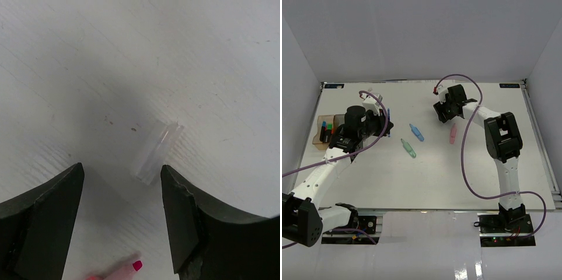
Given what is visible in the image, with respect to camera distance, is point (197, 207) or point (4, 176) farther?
point (4, 176)

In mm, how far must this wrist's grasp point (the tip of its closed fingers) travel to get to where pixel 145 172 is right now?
17

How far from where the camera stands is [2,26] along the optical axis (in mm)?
133

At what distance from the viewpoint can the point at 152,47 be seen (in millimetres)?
144

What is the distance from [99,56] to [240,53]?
0.09 metres

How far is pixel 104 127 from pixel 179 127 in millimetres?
49

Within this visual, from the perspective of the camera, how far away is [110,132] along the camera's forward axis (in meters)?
0.15

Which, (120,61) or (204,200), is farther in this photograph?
(120,61)

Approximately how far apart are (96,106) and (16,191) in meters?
0.08

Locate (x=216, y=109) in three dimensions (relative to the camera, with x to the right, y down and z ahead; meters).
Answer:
(0.051, -0.020, 0.154)

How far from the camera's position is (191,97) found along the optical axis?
151 millimetres

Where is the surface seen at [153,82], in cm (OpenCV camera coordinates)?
(0.9, -3.7, 14.7)

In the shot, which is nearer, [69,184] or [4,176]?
[69,184]

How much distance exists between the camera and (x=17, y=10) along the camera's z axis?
0.13 m

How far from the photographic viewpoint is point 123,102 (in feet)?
0.48

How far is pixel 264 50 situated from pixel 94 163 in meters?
0.13

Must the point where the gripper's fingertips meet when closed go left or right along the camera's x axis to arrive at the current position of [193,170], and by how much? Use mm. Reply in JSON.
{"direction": "right", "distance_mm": 49}

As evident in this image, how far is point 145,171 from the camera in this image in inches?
6.10

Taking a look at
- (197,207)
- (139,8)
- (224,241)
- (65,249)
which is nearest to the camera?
(224,241)

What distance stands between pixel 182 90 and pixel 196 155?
4.5cm

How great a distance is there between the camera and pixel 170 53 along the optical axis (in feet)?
0.48

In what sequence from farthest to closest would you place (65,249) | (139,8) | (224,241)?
(139,8) → (65,249) → (224,241)

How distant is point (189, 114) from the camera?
152mm

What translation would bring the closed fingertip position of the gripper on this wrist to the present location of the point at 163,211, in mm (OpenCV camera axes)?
(28, 31, 11)

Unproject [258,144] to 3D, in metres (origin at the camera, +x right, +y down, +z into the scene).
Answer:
(0.082, 0.003, 0.160)

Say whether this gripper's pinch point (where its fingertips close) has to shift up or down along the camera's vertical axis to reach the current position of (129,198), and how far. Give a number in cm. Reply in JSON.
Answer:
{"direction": "down", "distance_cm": 2.1}

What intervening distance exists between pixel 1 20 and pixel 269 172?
7.92 inches
